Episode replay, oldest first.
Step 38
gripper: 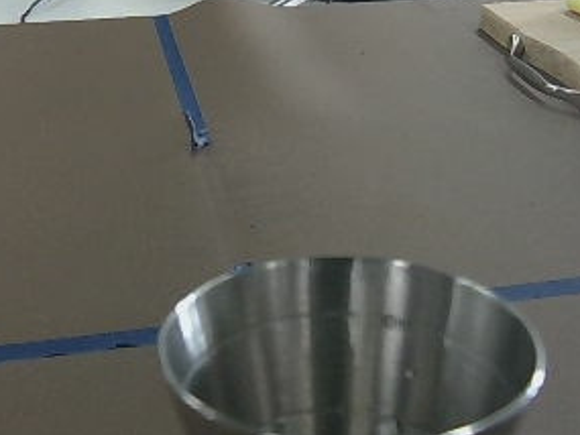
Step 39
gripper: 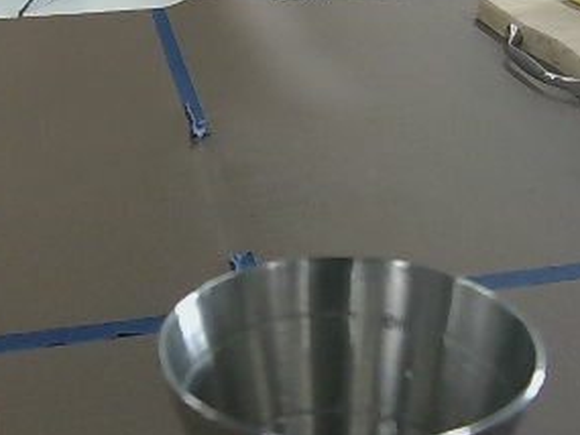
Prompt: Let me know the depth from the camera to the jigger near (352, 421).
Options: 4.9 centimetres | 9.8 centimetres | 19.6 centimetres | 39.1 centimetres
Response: 19.6 centimetres

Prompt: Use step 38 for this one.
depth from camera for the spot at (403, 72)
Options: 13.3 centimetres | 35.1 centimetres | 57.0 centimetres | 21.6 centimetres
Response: 57.0 centimetres

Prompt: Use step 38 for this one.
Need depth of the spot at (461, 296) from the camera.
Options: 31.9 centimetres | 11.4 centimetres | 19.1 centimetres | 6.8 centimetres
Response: 19.1 centimetres

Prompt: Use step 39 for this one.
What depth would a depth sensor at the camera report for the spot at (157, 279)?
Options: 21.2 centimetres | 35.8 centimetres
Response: 35.8 centimetres

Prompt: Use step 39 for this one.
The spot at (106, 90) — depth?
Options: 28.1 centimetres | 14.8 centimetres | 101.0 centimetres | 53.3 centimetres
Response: 53.3 centimetres

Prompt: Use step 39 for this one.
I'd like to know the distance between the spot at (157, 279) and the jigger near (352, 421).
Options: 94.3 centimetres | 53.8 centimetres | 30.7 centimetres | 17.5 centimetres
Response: 17.5 centimetres

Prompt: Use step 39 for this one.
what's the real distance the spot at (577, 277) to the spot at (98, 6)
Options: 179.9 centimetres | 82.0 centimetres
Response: 82.0 centimetres

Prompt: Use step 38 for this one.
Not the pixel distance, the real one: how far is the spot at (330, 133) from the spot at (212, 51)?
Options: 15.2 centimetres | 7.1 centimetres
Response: 15.2 centimetres

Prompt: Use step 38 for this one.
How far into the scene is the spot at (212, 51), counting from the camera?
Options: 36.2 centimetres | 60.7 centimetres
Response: 60.7 centimetres

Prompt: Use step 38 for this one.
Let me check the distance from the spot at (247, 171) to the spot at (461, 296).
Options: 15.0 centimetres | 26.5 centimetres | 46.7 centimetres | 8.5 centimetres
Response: 26.5 centimetres

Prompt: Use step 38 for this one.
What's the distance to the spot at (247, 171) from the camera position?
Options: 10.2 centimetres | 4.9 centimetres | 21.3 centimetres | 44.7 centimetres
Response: 44.7 centimetres

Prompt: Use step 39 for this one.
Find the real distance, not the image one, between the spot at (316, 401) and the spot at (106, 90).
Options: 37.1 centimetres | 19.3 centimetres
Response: 37.1 centimetres

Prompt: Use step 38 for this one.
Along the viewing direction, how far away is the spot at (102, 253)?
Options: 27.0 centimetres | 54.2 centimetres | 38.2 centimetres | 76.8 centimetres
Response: 38.2 centimetres

